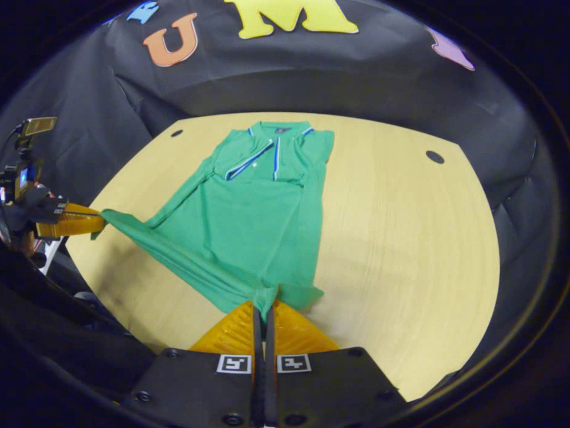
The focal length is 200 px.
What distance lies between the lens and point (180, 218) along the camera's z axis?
1.047ft

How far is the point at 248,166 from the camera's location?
39.2cm

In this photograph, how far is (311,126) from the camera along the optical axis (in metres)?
0.492

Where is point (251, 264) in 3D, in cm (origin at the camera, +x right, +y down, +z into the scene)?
(-4.4, 7.7, 25.3)

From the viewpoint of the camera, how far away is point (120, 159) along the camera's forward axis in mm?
745

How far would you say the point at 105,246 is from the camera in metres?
0.306

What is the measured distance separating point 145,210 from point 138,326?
0.284 metres

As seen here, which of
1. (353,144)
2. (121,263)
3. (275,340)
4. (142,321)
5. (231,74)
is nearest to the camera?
(275,340)

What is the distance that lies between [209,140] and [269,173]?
0.990 feet

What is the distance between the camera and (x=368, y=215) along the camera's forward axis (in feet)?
0.932

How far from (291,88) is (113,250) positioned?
71.0 centimetres

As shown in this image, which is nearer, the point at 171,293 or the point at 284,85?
the point at 171,293

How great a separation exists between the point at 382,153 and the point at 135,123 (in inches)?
38.35

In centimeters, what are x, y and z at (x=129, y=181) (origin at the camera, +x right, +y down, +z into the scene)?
(-47.7, -12.4, 45.9)

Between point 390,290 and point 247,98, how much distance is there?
2.432 feet

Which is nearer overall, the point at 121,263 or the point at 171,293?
the point at 171,293

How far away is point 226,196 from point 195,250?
127mm

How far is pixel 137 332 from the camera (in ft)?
0.618

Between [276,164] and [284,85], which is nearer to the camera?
[276,164]

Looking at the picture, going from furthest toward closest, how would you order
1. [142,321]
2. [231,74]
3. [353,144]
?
[231,74], [353,144], [142,321]

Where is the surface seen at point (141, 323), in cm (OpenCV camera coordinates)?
(-22.2, 19.8, 20.0)

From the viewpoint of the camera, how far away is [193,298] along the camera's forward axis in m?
0.229

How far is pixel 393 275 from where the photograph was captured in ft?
0.710
